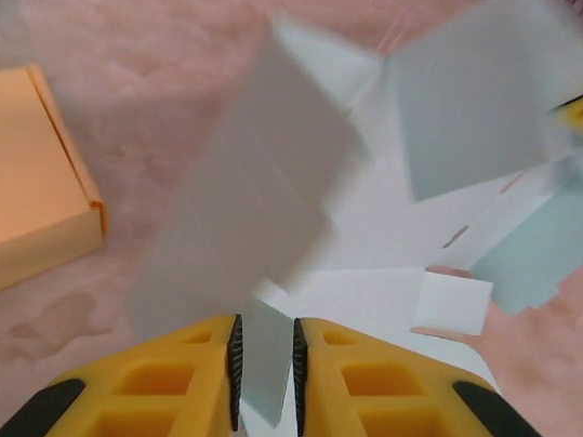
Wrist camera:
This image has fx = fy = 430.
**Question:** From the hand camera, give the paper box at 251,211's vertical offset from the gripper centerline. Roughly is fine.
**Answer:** Up by 19mm

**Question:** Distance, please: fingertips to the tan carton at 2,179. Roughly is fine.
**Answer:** 164mm

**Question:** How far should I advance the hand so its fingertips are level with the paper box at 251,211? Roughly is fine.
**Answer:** 22mm

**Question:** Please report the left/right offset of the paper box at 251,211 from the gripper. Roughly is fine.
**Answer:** Left by 4mm

